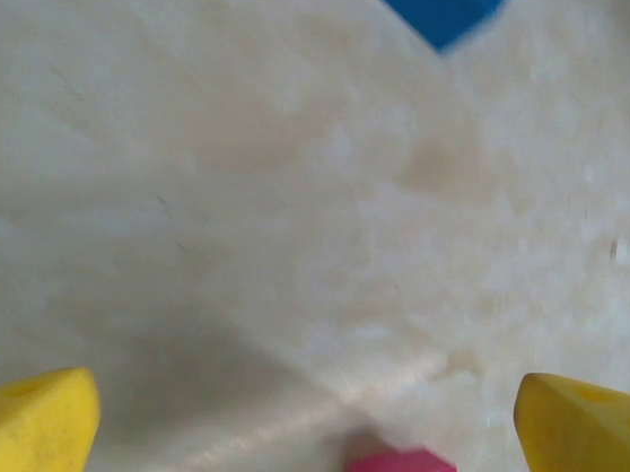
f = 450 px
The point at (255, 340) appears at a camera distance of 150 mm.
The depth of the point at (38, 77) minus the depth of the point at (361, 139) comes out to -39 mm.
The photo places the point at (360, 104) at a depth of 172 mm.
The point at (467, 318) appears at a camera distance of 183 mm.
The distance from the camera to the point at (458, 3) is 163 mm.
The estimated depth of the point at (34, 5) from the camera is 132 mm.
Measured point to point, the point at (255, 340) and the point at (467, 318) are 89 mm apart.
